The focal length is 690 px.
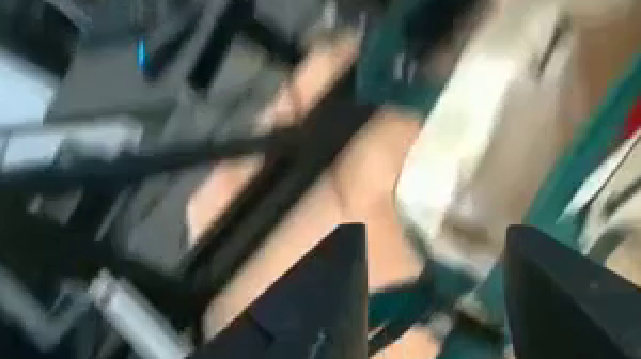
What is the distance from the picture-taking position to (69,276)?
0.630 m

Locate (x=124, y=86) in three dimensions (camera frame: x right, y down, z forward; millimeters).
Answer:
(-281, -136, 1023)

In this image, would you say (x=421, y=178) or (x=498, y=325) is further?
(x=421, y=178)

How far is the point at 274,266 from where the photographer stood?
64.2 centimetres

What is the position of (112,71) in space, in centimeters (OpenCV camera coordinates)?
(-32.3, -17.0, 110.4)

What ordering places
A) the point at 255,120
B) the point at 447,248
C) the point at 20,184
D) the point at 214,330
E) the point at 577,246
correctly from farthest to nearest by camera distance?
the point at 255,120
the point at 214,330
the point at 20,184
the point at 447,248
the point at 577,246

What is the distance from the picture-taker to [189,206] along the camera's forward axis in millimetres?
825

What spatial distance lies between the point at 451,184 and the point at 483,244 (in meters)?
0.032

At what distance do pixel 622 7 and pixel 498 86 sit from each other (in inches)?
2.66

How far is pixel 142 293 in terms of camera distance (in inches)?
26.18

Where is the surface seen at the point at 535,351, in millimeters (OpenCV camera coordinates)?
(28, 22, 90)

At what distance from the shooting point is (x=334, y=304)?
3.03 inches

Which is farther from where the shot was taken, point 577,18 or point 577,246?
point 577,18

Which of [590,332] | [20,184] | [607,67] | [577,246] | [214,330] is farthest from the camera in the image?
[214,330]

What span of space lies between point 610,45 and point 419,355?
235 mm

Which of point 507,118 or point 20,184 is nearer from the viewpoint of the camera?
point 507,118

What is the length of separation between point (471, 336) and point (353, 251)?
183 millimetres

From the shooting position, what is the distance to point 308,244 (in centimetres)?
61.6

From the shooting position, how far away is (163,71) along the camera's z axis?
0.943 meters

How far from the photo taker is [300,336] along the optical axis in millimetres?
70

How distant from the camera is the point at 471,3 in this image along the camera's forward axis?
0.578m

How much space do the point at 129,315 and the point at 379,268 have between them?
24.5 centimetres

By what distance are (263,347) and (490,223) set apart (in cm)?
26.4
